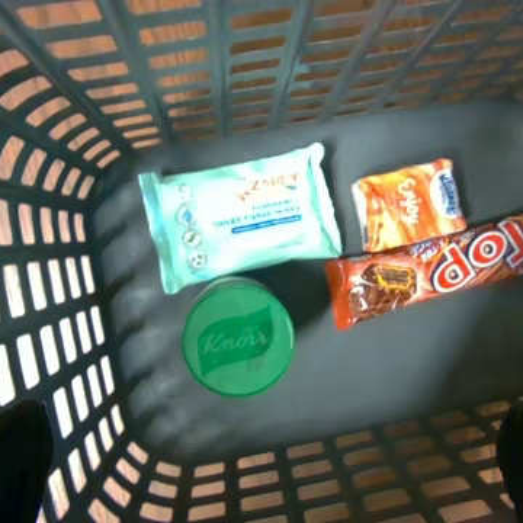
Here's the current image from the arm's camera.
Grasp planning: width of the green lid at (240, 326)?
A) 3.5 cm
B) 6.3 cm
B
